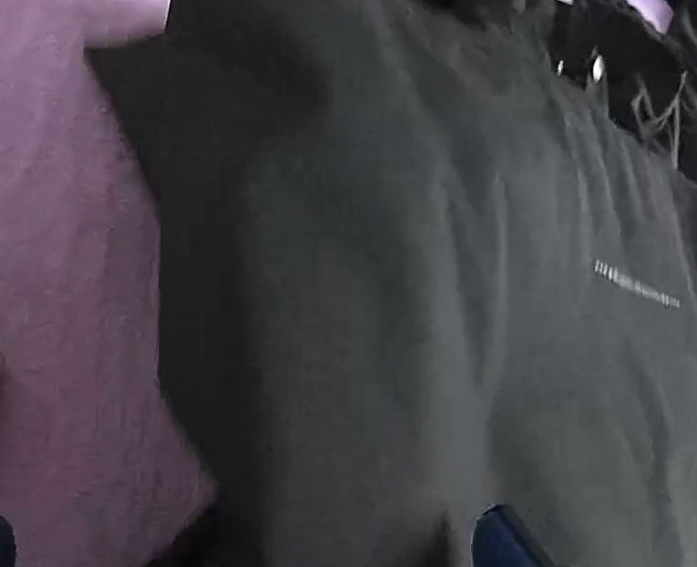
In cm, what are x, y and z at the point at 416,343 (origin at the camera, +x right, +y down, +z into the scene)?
(1.4, 1.2, 11.7)

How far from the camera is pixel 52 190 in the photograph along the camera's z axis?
14.5cm

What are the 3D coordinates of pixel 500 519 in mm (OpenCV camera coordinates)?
(32, 45, 104)

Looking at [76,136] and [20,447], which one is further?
[76,136]

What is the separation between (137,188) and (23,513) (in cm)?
9.8

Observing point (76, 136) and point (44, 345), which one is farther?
point (76, 136)

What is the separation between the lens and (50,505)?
11.4 centimetres

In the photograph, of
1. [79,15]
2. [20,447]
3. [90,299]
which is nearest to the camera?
[20,447]

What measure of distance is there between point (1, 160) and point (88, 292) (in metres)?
0.05

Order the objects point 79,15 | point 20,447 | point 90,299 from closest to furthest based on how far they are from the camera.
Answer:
point 20,447 < point 90,299 < point 79,15

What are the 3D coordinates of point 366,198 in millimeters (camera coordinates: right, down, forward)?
(4, -18, 120)

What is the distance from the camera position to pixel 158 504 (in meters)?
0.13

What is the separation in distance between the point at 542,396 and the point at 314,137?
0.12m

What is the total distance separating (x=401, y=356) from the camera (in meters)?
0.11

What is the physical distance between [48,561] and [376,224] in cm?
10.9

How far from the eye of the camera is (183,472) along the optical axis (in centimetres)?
13.8

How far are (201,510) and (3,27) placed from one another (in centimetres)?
17.4

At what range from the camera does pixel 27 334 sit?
0.13 meters

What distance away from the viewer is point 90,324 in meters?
0.14

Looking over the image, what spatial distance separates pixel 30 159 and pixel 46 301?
4.6cm

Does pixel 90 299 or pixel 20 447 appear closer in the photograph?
pixel 20 447

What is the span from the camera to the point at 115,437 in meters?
0.13

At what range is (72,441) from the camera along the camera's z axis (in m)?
0.12
